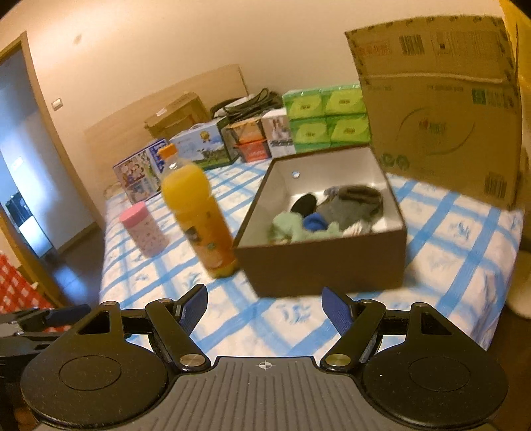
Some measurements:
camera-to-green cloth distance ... 17.6 in
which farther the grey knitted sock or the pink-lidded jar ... The pink-lidded jar
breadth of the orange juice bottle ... 3.3 in
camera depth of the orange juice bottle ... 16.4 in
